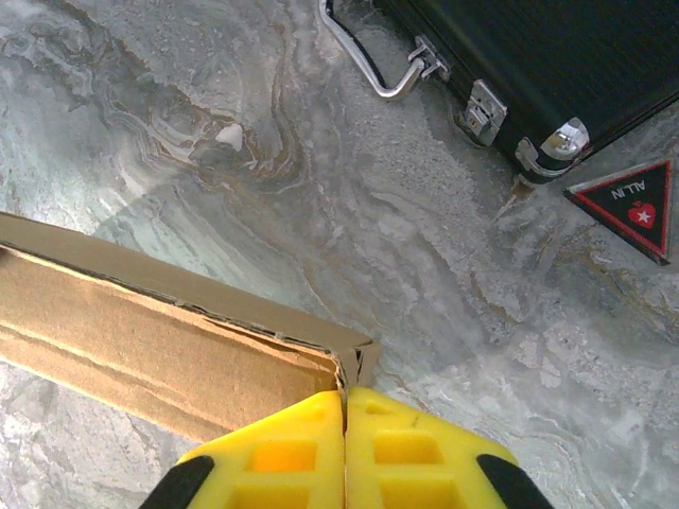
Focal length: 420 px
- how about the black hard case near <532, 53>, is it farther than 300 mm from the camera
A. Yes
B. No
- B
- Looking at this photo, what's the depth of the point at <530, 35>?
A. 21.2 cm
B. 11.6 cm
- A
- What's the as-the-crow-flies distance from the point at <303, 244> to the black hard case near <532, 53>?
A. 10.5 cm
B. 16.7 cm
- B
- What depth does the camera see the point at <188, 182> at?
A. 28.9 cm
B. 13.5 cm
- A
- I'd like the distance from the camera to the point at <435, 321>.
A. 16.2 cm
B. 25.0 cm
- B
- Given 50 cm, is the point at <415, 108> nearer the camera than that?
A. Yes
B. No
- A
